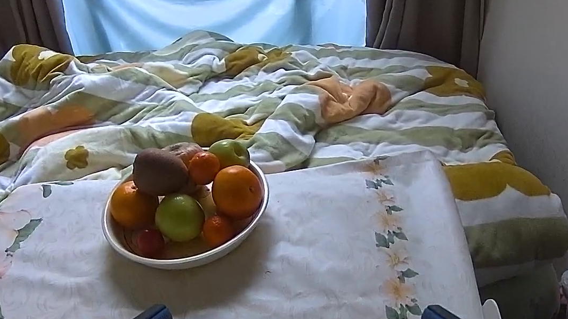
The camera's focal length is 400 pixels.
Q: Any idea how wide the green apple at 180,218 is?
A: 5.3 cm
